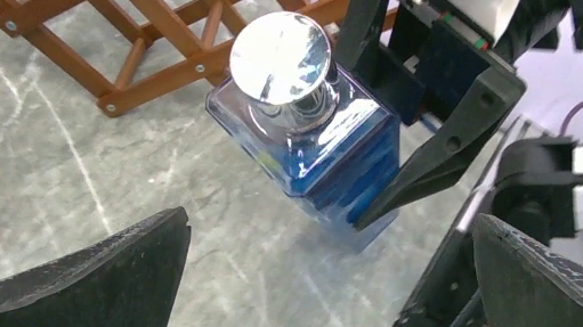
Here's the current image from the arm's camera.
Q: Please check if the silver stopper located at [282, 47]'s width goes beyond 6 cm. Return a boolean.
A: false
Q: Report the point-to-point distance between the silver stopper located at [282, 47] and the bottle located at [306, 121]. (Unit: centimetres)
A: I get 3.4 cm.
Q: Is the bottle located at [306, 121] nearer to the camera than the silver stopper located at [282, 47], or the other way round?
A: The silver stopper is nearer the lens.
